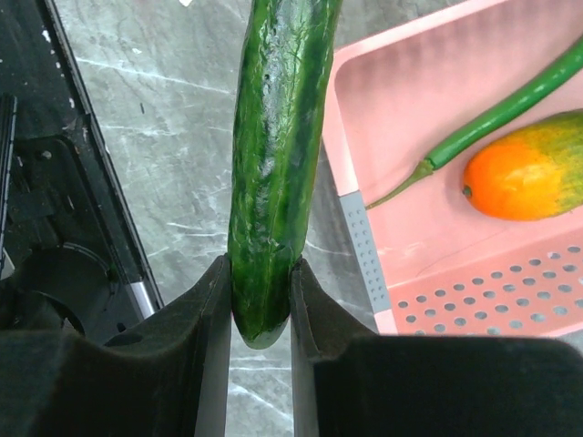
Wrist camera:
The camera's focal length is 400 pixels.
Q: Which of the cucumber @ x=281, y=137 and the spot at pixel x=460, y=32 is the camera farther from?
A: It's the spot at pixel x=460, y=32.
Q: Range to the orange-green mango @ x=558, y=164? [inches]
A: 9 inches from the camera.
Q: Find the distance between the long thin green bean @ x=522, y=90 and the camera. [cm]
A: Approximately 26 centimeters.
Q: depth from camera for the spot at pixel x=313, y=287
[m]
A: Approximately 0.11 meters.
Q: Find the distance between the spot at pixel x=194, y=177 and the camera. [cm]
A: About 27 centimeters from the camera.
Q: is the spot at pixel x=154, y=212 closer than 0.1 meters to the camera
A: No.
